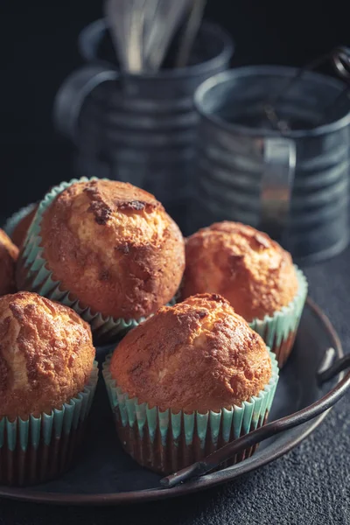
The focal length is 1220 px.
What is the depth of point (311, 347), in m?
0.56
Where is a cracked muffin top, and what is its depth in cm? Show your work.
Location: (114, 248)
Edge pixels: (54, 200), (171, 297)
Apparent size = √((171 − 54)² + (297 − 200)²) = 152 px
True size ≈ 6.3 cm
Depth = focal length × true size / apparent size = 1220 × 6.3 / 152 = 50.6 cm
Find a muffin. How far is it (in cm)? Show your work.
Location: (189, 383)
Edge pixels: (124, 448), (248, 325)
Apparent size = √((248 − 124)² + (448 − 325)²) = 175 px
True size ≈ 6.9 cm
Depth = focal length × true size / apparent size = 1220 × 6.9 / 175 = 48.1 cm
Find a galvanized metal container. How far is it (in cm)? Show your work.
Location: (138, 117)
Edge pixels: (86, 173), (222, 30)
Apparent size = √((222 − 86)² + (173 − 30)²) = 197 px
True size ≈ 11.5 cm
Depth = focal length × true size / apparent size = 1220 × 11.5 / 197 = 71.2 cm
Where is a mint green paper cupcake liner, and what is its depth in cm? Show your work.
Location: (182, 428)
Edge pixels: (117, 431), (266, 419)
Apparent size = √((266 − 117)² + (431 − 419)²) = 149 px
True size ≈ 5.9 cm
Depth = focal length × true size / apparent size = 1220 × 5.9 / 149 = 48.3 cm
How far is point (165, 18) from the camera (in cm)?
72.3
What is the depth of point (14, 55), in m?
0.86
